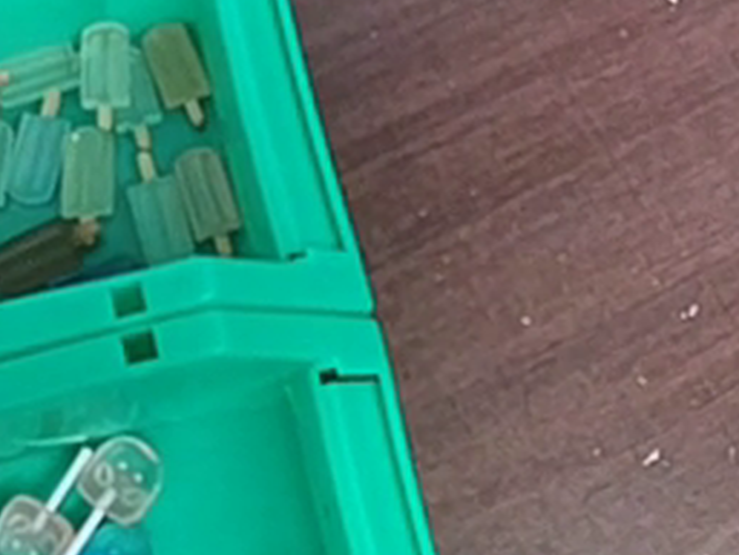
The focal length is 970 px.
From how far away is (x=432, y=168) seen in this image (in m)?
0.294

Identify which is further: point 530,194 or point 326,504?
point 530,194

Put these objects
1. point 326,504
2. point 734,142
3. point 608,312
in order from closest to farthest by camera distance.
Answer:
point 326,504
point 608,312
point 734,142

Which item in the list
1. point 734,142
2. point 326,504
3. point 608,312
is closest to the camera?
point 326,504

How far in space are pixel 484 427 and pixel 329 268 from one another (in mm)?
73

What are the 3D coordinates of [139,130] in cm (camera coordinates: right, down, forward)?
(-6.8, -4.4, 27.9)

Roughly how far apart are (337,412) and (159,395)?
4.2 cm

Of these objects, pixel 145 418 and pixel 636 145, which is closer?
pixel 145 418

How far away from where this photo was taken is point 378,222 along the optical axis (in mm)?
287

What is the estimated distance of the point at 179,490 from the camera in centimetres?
25.8

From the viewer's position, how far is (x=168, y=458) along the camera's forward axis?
0.850ft

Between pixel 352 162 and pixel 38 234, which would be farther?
pixel 352 162

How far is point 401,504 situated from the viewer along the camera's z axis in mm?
230

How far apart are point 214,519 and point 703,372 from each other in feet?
0.506

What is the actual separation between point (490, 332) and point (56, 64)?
153 millimetres

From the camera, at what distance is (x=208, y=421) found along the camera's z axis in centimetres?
26.2

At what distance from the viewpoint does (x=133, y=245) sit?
0.274 metres

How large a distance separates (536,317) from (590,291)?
0.065 ft

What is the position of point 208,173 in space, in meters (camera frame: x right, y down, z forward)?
(-0.046, -0.030, 0.276)

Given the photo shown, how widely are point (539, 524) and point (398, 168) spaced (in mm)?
114

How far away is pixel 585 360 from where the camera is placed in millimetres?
284

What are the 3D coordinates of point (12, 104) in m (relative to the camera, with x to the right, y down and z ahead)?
(-0.107, -0.053, 0.277)

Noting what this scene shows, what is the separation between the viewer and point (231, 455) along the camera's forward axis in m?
0.261
